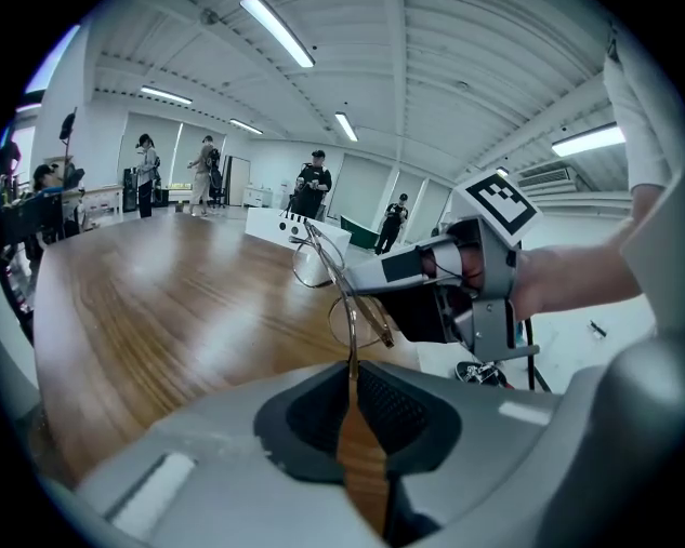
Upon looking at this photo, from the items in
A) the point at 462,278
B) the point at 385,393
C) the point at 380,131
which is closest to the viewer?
the point at 385,393

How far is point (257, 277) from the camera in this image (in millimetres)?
307

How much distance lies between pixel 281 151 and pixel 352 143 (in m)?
2.213

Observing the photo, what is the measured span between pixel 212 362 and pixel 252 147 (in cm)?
675.8

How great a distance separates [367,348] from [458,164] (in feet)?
14.326

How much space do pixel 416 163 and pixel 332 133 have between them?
224.8cm

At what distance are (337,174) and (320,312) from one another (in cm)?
491.3

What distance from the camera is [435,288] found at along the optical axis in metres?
0.130

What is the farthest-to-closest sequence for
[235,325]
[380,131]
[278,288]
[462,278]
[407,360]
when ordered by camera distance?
[380,131] > [278,288] > [407,360] > [235,325] > [462,278]

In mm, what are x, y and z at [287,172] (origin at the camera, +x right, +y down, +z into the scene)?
(-1691, -3103, 4422)

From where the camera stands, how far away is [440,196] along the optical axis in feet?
12.264

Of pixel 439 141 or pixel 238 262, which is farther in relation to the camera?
pixel 439 141

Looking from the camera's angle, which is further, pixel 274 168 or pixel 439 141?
pixel 274 168

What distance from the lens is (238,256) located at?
0.358 m

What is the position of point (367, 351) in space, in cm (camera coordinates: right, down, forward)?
(3.5, 11.3, 22.0)

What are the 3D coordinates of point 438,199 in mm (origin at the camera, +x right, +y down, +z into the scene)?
(2561, -2021, 3781)

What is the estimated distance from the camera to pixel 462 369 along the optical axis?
1095mm

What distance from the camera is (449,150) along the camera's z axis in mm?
2500

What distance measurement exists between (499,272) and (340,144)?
17.213 feet

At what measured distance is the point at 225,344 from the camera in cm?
15.8

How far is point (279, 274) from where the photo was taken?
1.143 feet

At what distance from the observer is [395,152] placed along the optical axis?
3473 mm

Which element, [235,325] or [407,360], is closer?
[235,325]
